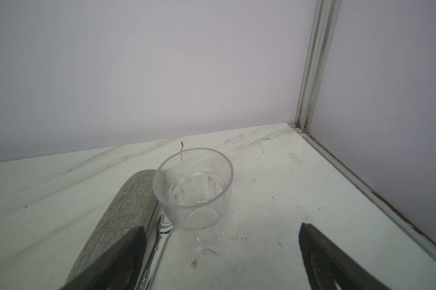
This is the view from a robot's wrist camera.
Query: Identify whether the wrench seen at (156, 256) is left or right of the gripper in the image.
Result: left
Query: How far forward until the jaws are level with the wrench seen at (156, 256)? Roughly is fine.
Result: around 0.05m
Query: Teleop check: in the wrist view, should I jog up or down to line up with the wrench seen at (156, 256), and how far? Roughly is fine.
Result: down by 0.11m
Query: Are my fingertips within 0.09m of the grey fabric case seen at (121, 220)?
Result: nope
